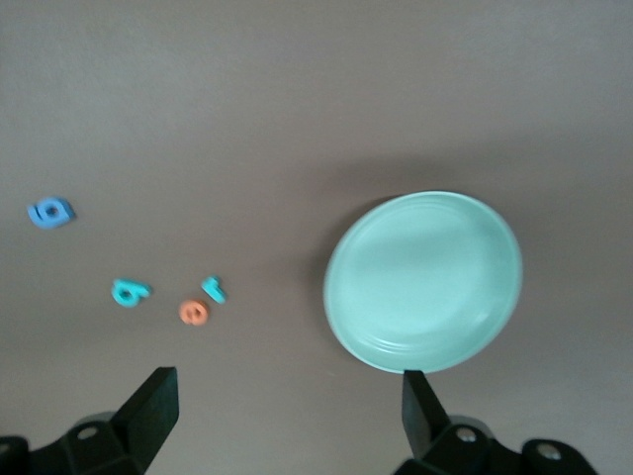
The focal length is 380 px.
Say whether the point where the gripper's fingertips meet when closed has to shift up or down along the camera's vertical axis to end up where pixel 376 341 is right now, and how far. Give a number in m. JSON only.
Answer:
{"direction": "down", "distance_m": 0.051}

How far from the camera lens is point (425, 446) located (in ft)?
0.381

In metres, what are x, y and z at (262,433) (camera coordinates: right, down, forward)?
(-0.067, 0.231, 0.451)

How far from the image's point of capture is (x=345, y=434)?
0.460m

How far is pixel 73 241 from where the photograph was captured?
36.6 centimetres

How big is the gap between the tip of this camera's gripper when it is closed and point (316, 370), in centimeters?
28.0

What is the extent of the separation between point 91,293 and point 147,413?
31.3 centimetres

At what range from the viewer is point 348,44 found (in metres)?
0.331

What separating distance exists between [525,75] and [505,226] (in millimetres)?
139

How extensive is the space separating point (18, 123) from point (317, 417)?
1.388 ft

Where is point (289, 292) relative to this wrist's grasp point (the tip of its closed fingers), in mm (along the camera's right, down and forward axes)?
(-20, -4, 234)

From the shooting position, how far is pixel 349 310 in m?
0.397

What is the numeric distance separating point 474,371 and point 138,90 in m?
0.456

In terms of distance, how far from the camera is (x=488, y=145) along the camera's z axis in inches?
14.42

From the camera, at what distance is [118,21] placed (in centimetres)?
31.3

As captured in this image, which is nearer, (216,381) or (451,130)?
(451,130)

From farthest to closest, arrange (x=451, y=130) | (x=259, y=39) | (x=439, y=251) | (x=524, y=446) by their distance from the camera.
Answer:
(x=439, y=251), (x=451, y=130), (x=259, y=39), (x=524, y=446)

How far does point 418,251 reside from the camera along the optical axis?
38.9 cm

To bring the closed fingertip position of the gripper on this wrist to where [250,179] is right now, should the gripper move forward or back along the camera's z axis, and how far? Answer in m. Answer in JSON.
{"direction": "forward", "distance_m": 0.196}

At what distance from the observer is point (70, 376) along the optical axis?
0.410 metres

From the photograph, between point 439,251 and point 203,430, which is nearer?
point 439,251

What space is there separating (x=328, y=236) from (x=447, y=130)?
5.94 inches

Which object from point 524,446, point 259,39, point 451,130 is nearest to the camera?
point 524,446

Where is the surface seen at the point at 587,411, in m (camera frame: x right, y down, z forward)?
(0.337, 0.215, 0.474)

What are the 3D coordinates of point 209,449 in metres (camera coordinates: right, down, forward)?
(-0.131, 0.251, 0.452)

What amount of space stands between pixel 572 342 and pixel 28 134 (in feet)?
1.974
